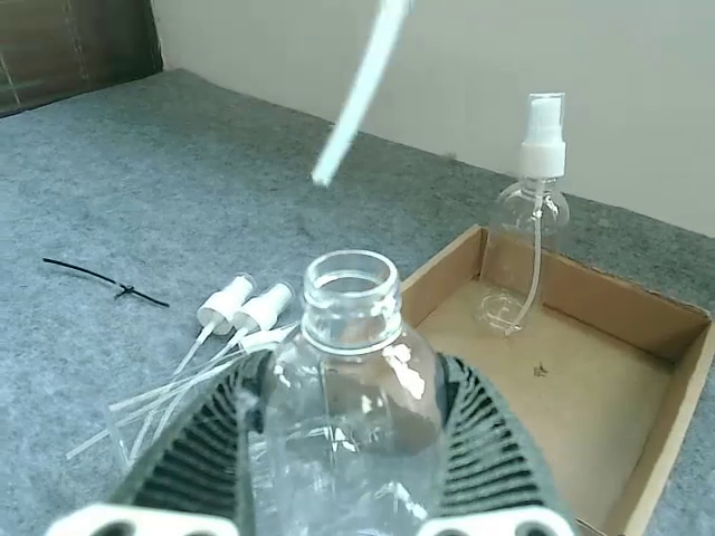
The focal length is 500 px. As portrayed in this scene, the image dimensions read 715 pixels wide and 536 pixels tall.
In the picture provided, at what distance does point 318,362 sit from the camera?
0.105 meters

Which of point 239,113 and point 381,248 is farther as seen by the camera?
point 239,113

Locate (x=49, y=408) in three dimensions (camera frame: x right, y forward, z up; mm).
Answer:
(-172, 271, -75)

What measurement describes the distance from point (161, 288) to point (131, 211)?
0.114 metres

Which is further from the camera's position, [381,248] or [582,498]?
[381,248]

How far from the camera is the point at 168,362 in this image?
0.297 m

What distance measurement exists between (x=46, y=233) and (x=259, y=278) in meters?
0.184

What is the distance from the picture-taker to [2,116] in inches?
23.09

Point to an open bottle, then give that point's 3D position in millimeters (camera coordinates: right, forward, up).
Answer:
(352, 381), at (-4, 105, -23)

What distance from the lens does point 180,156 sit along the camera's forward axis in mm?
504

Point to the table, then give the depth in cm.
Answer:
(169,168), 48.6 cm

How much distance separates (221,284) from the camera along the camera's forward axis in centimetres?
35.4

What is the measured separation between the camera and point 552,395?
28.2 cm

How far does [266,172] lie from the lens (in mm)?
483

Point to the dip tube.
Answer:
(363, 91)

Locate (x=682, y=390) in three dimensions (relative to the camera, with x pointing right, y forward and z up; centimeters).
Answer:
(15.2, 24.6, -5.9)

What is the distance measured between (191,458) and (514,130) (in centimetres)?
43.9

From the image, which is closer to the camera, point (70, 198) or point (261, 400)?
point (261, 400)

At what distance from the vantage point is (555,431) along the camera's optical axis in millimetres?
264

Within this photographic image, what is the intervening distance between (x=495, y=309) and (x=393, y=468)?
0.756 feet
